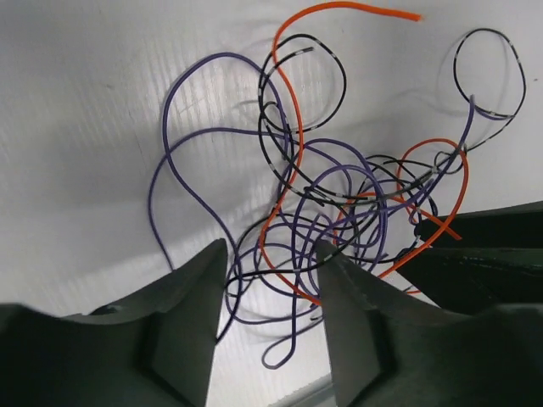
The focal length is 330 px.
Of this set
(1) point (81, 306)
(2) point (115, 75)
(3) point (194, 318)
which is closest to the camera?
(3) point (194, 318)

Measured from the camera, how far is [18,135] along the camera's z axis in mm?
129

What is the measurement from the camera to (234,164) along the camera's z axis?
0.561 ft

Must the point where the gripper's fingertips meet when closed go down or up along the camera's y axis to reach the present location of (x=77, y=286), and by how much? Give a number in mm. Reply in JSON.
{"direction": "down", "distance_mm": 19}

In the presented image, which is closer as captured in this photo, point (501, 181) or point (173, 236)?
point (173, 236)

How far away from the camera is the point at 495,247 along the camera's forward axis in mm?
166

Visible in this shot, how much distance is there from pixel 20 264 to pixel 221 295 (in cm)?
8.9

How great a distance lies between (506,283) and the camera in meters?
0.132

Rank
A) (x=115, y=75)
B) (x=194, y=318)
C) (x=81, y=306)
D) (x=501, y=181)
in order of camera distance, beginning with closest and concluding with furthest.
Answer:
(x=194, y=318) < (x=115, y=75) < (x=81, y=306) < (x=501, y=181)

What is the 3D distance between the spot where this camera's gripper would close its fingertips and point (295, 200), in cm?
5.1

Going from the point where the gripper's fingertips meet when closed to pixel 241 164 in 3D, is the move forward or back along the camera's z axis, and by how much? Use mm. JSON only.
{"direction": "forward", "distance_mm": 23}

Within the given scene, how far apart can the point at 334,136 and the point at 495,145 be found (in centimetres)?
15.4

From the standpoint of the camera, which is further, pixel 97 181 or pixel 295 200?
pixel 295 200

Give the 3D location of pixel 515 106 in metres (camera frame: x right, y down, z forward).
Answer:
(0.187, -0.079, 0.255)

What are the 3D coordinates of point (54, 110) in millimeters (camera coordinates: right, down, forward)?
(-88, -39, 132)

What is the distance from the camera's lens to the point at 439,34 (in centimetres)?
20.2

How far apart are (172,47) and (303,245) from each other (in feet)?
0.417

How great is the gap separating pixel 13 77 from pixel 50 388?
13.0 cm

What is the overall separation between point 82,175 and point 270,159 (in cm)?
8.9

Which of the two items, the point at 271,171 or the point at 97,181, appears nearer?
the point at 97,181

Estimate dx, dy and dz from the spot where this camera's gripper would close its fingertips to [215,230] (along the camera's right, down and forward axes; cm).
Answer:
(-2.9, -0.6, 2.8)

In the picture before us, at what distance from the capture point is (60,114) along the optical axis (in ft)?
0.436

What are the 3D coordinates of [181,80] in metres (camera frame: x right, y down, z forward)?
(-0.041, -0.058, 0.148)

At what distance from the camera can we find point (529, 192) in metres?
0.301

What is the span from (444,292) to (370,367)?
0.106 meters

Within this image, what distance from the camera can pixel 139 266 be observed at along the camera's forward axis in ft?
0.543

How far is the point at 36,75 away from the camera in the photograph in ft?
0.413
